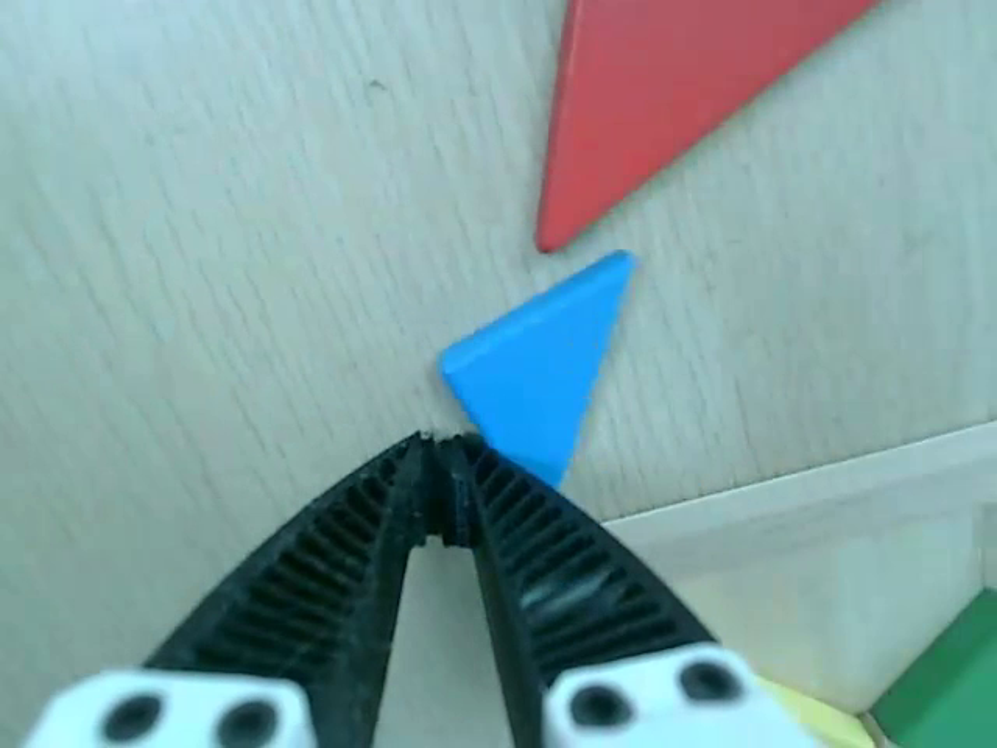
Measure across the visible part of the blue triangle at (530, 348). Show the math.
Physical span ≈ 2.1 cm
Edges: (475, 330), (599, 372)
Span in pixels = √((599 - 475)² + (372 - 330)²) = 131 px
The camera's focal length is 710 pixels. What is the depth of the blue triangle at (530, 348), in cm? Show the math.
Depth = focal length · physical span / span in pixels = 710 · 2.1 / 131 = 11.4 cm
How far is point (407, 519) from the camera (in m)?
0.109
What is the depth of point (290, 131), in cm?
10.6
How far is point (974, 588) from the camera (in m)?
0.139
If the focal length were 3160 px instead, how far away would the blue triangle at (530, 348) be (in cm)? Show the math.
Depth = focal length · physical span / span in pixels = 3160 · 2.1 / 131 = 50.7 cm
